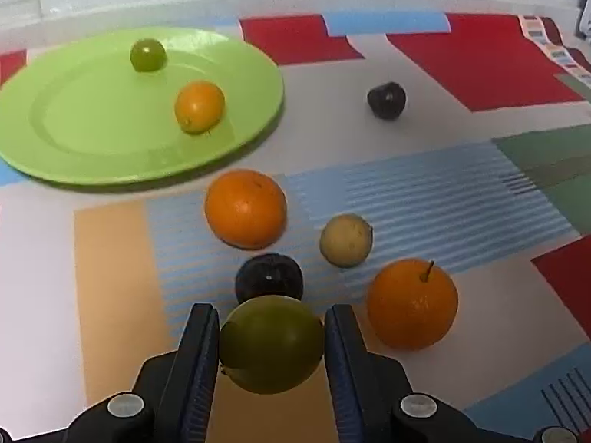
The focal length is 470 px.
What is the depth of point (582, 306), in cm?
21.9
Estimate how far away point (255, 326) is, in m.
0.116
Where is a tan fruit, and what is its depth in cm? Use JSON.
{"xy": [346, 239], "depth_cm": 22.4}
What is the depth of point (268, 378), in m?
0.115
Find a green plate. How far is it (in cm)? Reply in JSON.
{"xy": [77, 118], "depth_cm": 32.0}
